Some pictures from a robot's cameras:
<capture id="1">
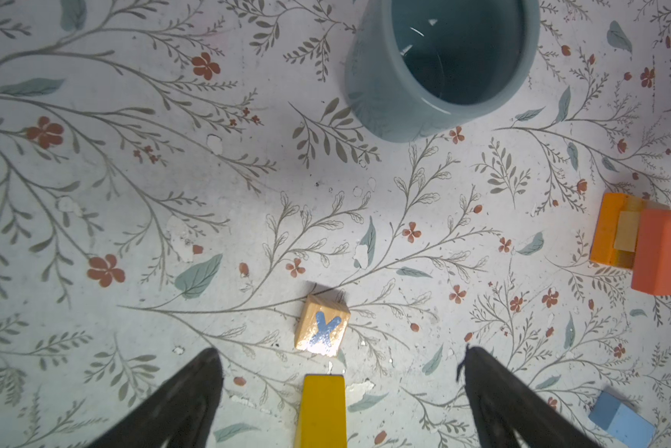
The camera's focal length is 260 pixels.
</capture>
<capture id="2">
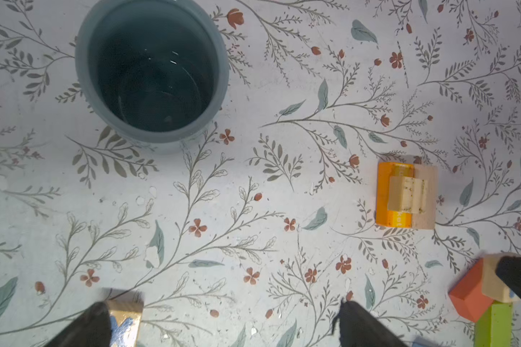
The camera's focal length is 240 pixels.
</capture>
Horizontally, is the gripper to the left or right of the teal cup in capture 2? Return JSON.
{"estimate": "right"}

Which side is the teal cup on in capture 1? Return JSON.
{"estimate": "right"}

